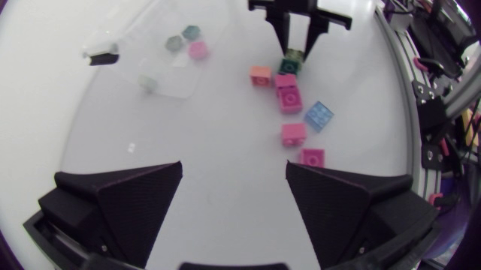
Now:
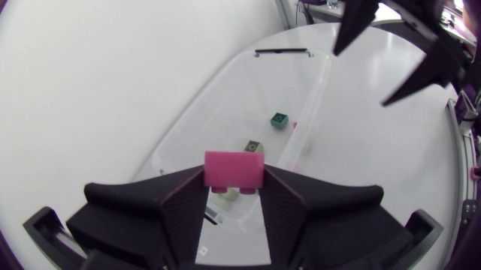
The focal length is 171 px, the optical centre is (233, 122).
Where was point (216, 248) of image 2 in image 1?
[142, 140]
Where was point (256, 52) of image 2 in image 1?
out of view
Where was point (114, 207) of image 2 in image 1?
on the gripper
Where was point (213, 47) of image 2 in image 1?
out of view
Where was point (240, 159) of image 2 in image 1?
moved
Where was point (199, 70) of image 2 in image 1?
[130, 8]
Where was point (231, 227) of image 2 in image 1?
[122, 45]
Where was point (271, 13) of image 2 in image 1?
out of view
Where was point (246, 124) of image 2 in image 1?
[164, 28]
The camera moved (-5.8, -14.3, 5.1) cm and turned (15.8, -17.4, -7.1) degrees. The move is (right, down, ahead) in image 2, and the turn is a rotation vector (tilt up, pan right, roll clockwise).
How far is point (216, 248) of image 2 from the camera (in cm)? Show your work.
Same point in image 1: (142, 140)
Lens distortion: too large to triangulate
Depth ≈ 26.4 cm
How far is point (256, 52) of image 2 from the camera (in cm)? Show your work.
Same point in image 1: out of view, so can't triangulate
Depth ≈ 31.4 cm
